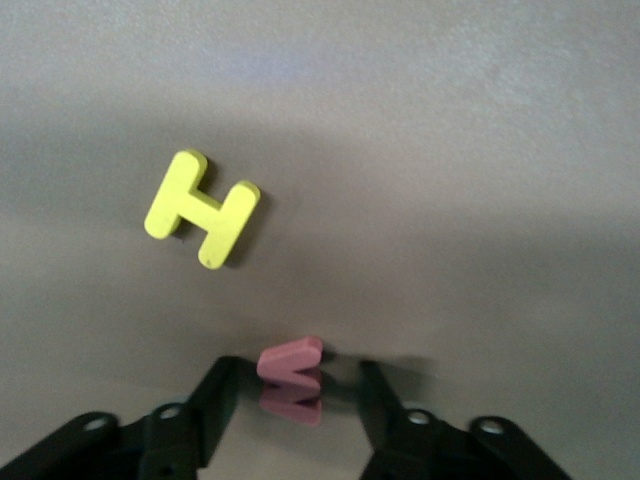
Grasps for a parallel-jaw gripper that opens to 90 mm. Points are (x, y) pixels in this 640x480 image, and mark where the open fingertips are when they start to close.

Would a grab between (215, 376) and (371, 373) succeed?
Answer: Yes

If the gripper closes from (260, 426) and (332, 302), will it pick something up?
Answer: Yes

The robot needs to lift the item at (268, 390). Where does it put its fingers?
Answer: [[233, 373], [350, 375]]

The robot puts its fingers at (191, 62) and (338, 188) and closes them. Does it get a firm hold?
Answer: No

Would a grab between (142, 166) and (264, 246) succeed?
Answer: Yes

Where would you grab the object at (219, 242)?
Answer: [[134, 169], [272, 248]]

